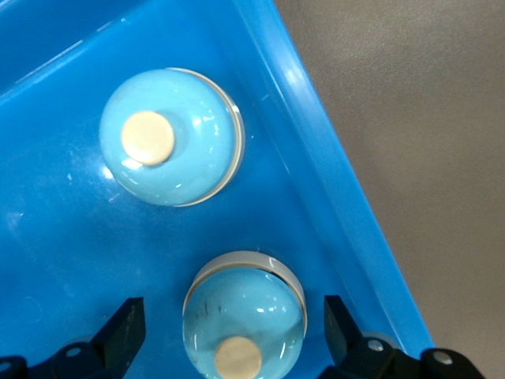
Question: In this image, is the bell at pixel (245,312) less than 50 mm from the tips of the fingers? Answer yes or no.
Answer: yes

